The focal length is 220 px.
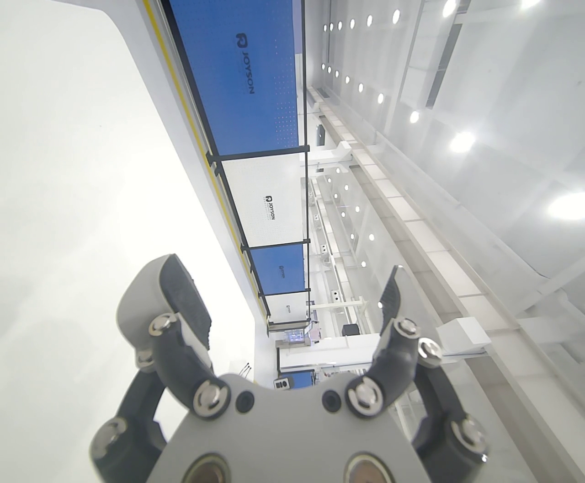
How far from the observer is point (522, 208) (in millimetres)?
2447

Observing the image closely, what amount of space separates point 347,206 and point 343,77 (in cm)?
388.2

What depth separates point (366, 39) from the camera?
4.954 meters

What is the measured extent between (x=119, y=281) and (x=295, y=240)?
97.75 inches

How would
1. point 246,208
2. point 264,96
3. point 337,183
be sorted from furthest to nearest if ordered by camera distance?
point 337,183, point 246,208, point 264,96

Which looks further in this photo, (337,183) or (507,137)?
(337,183)

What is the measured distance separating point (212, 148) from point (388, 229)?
12.654 ft

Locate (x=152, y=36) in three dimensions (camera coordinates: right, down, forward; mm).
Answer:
(-888, -1442, 1311)

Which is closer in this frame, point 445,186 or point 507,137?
point 507,137

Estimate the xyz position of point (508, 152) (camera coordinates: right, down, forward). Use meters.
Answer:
(2.787, -1.289, 2.503)

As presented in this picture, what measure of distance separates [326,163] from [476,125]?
3.368 meters

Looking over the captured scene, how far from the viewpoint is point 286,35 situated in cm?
163.4

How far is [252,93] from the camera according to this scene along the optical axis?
6.274 feet

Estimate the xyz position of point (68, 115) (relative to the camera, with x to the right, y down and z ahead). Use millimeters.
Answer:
(-221, -141, 201)

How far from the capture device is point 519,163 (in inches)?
94.34

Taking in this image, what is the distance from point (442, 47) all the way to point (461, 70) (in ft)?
2.091

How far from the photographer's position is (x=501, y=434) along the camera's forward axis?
2.438m

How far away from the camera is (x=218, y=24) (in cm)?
157.3

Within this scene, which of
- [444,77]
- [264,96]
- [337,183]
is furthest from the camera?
[337,183]

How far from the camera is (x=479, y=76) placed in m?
2.696

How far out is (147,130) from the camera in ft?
1.087

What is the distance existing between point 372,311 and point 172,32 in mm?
5630
